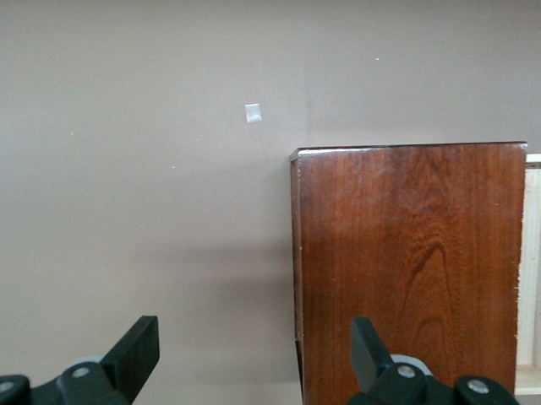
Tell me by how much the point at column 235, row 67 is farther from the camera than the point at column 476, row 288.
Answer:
6.7 inches
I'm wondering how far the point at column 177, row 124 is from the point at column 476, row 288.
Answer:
19.7 inches
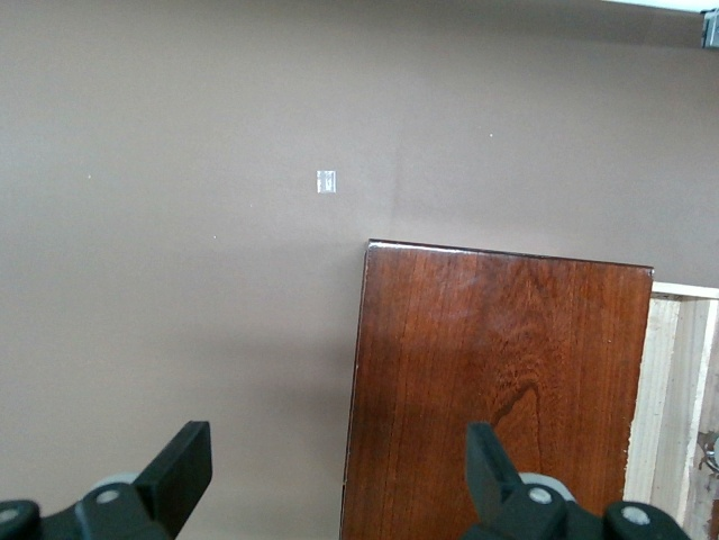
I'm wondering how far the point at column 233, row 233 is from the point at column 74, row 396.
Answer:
12.4 inches
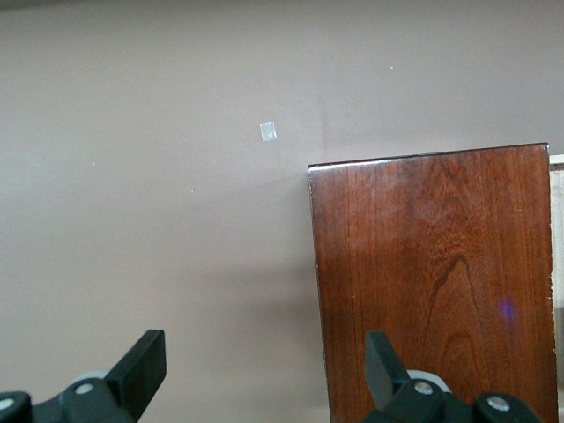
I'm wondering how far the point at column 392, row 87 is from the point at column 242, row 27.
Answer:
10.6 inches
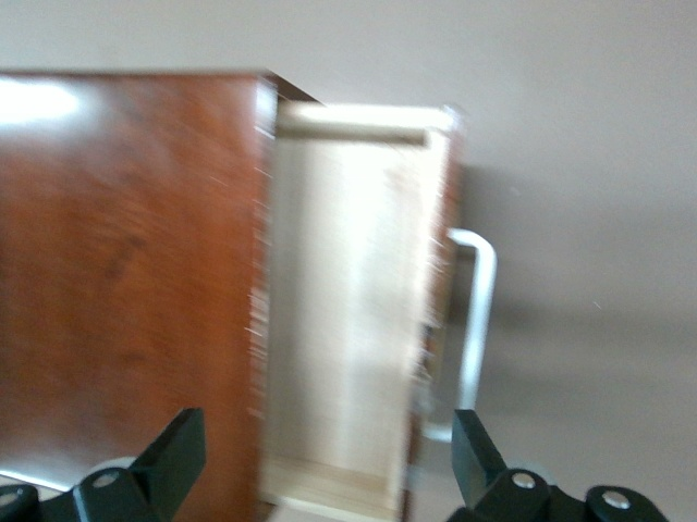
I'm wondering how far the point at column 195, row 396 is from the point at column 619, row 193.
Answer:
16.5 inches
